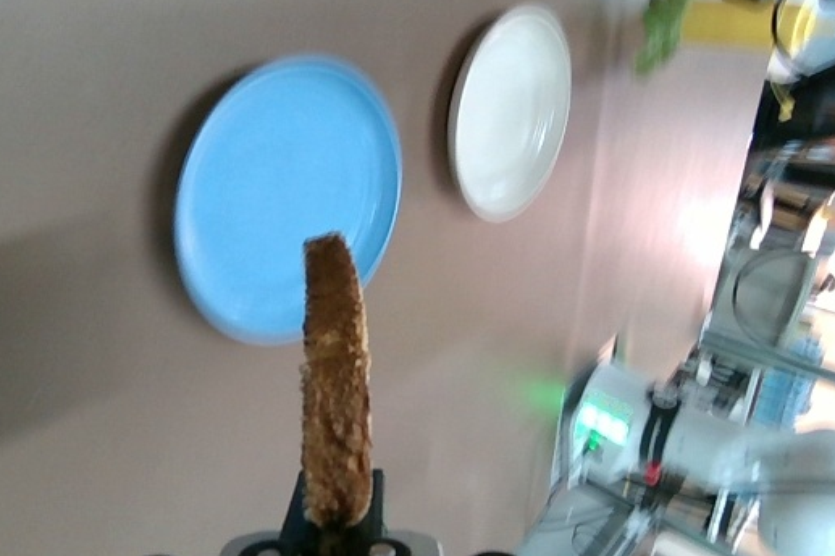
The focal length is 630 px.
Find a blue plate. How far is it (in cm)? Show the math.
Position in the image: (296, 155)
Edge pixels: (287, 58), (287, 341)
Apparent span = 341 − 58 = 283 px
Real span ≈ 20.5 cm
Depth = focal length × real span / apparent span = 630 × 20.5 / 283 = 45.6 cm
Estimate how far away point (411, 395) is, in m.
0.674
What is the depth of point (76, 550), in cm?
42.3
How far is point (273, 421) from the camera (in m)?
0.529
